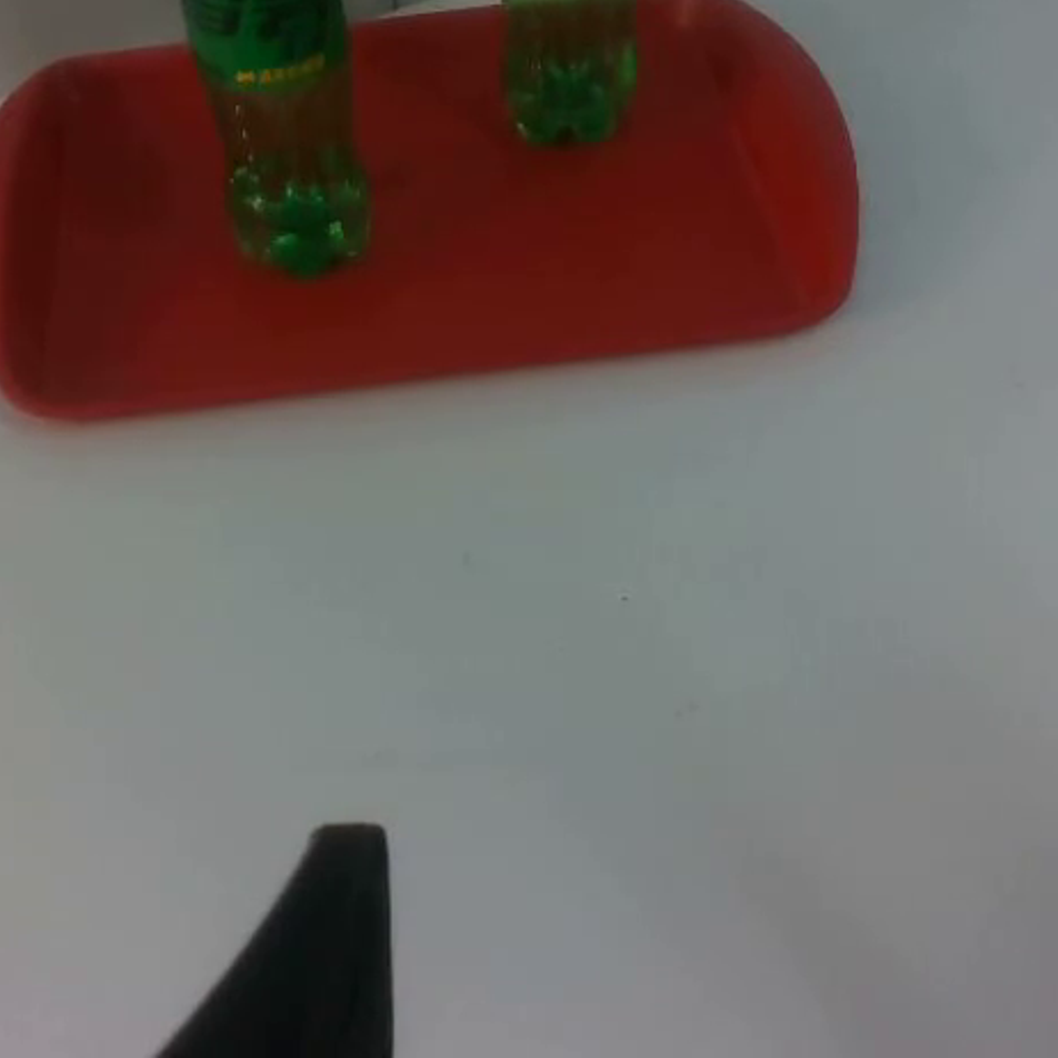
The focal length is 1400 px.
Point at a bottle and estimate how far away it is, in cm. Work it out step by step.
Location: (266, 17)
Opposite edges: (217, 120), (351, 102)
Apparent span = √((351 − 217)² + (120 − 102)²) = 135 px
True span ≈ 5.4 cm
Depth = focal length × true span ÷ apparent span = 1400 × 5.4 ÷ 135 = 56.0 cm
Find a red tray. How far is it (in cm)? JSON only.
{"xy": [704, 227], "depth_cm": 61.8}
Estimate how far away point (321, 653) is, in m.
0.49
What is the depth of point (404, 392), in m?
0.57
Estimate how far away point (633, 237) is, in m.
0.62
